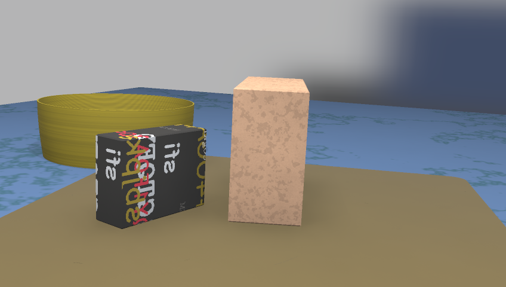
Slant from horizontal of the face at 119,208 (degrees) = 90°
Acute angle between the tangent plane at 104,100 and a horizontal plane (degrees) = 88°
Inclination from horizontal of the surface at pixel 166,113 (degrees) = 89°
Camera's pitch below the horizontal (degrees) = 10°
